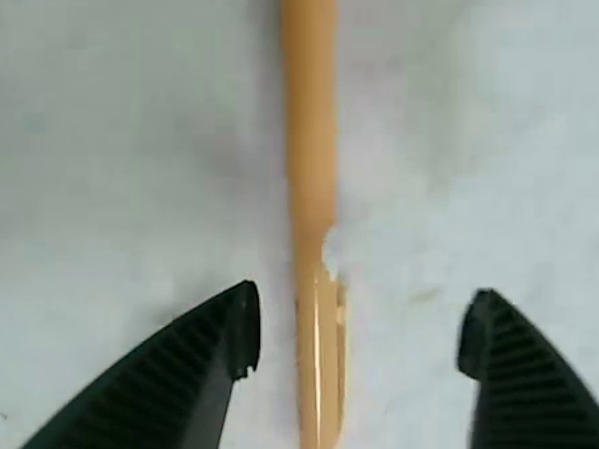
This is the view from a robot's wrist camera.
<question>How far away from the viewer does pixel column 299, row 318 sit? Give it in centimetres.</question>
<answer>16.1</answer>
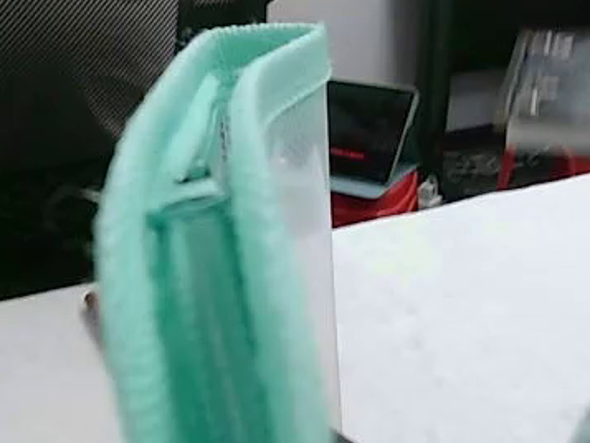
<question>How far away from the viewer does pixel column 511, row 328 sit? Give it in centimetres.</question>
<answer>45.5</answer>
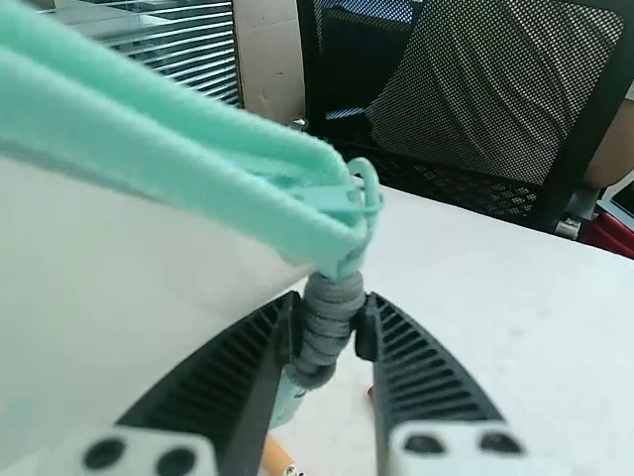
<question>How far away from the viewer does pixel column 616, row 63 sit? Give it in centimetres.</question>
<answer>52.1</answer>
